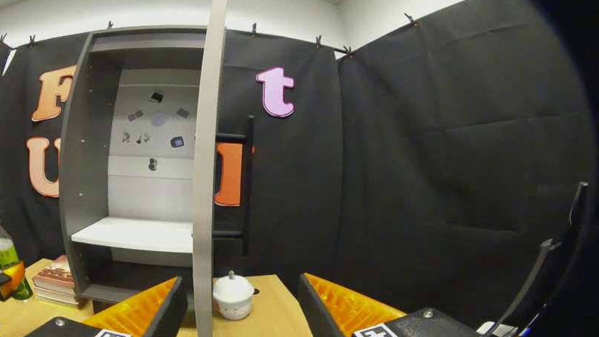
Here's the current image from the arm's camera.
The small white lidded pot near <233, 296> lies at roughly 63.8 centimeters from the camera.
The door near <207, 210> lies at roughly 18.5 centimeters from the camera.
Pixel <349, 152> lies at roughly 126.4 centimeters from the camera.
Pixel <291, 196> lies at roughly 113.8 centimeters from the camera.
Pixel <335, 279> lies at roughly 123.2 centimeters from the camera.
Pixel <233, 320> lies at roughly 64.6 centimeters from the camera.
